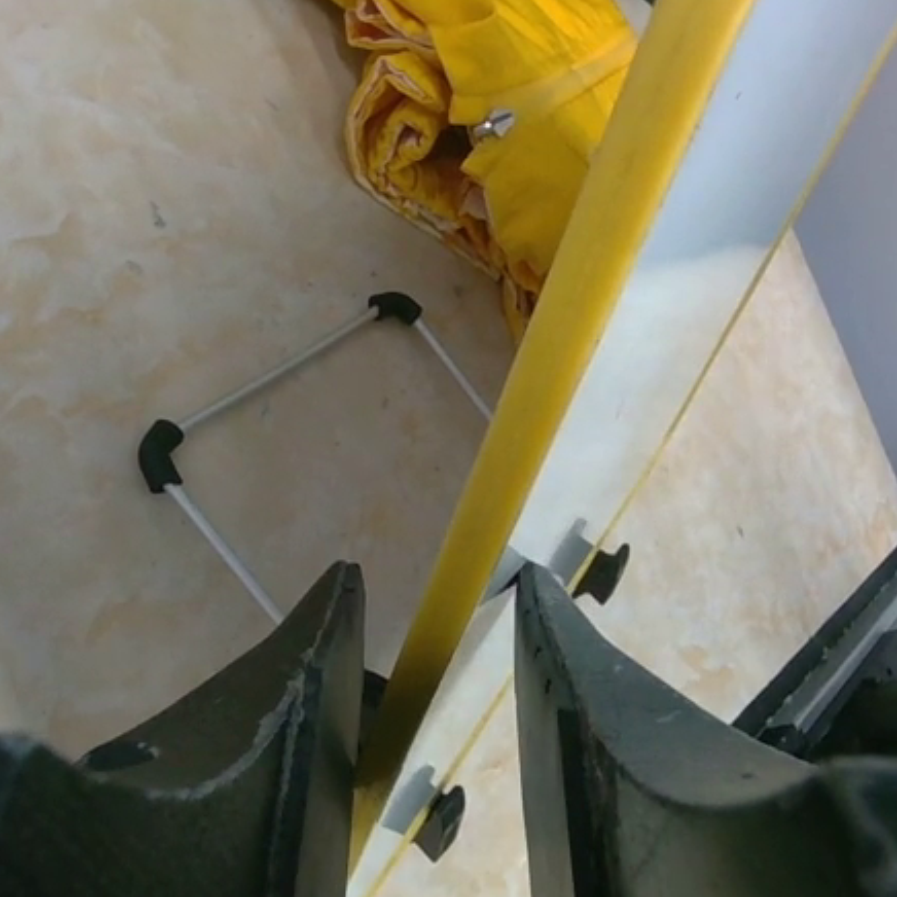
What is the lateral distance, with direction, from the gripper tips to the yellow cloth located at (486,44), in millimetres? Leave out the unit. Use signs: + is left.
-20
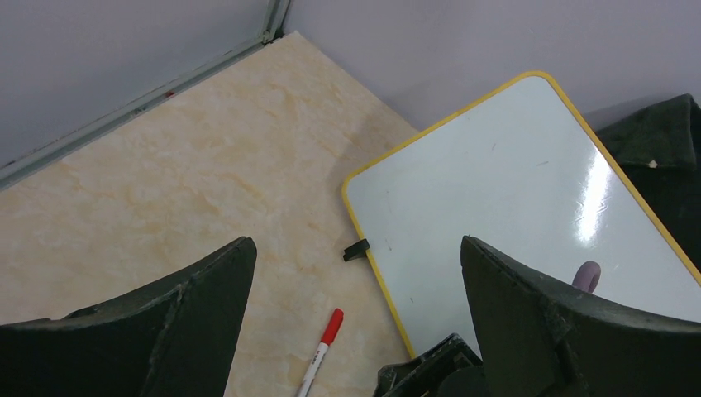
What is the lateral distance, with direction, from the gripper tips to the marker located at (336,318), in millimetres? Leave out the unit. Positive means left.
22
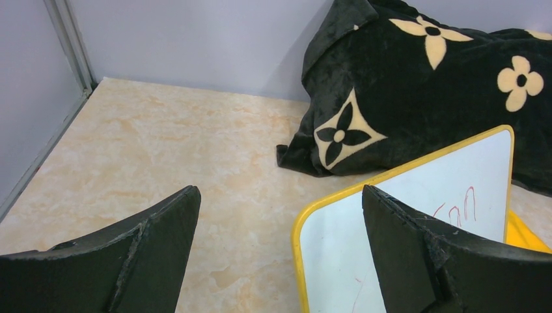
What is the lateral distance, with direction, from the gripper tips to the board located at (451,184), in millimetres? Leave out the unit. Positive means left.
-188
